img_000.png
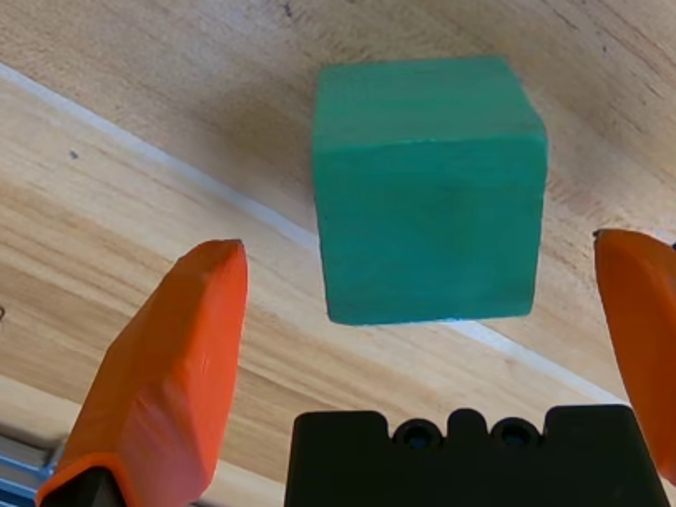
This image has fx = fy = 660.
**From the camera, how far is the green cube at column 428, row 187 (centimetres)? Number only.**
11.1

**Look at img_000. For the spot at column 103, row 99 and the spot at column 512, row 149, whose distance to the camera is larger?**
spot at column 103, row 99

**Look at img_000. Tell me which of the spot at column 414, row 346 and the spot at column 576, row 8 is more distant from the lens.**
spot at column 414, row 346

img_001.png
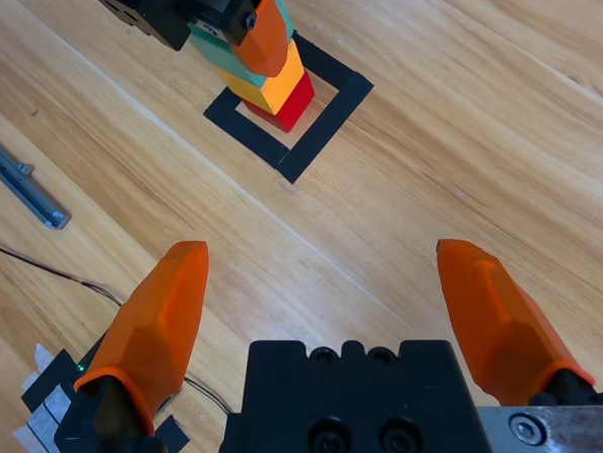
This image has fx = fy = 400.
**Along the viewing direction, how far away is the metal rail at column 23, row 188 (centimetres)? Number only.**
34.6

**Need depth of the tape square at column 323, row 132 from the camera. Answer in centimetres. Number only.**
32.0

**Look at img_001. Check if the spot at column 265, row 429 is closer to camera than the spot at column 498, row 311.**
yes

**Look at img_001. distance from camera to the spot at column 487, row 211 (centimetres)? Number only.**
28.9

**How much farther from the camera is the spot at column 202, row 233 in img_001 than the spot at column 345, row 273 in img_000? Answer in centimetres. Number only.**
20.5

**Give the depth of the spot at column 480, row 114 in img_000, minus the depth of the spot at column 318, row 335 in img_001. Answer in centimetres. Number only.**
-18.5

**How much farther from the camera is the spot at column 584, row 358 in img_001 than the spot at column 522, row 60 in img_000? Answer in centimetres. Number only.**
12.6

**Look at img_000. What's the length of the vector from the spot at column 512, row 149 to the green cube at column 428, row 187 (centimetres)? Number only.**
1.5

